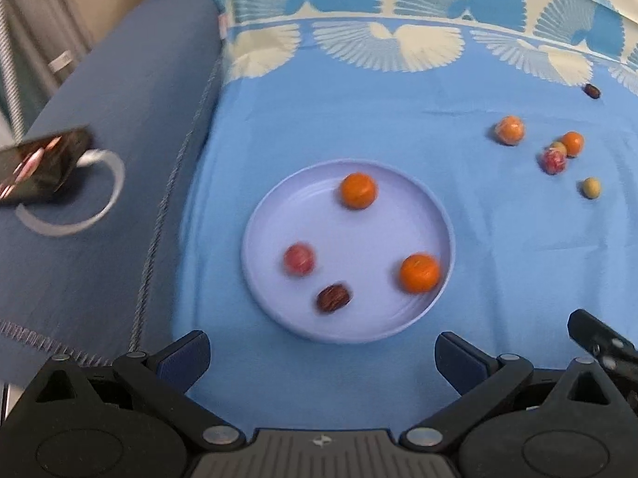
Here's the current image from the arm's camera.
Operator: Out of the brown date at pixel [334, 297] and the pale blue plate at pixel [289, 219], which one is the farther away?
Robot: the pale blue plate
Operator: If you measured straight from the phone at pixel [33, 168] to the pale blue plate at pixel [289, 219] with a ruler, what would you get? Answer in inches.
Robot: 10.3in
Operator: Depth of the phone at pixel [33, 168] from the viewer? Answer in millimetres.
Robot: 215mm
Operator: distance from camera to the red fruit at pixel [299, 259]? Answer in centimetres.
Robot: 31.6cm
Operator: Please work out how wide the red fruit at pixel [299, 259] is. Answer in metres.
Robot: 0.030m
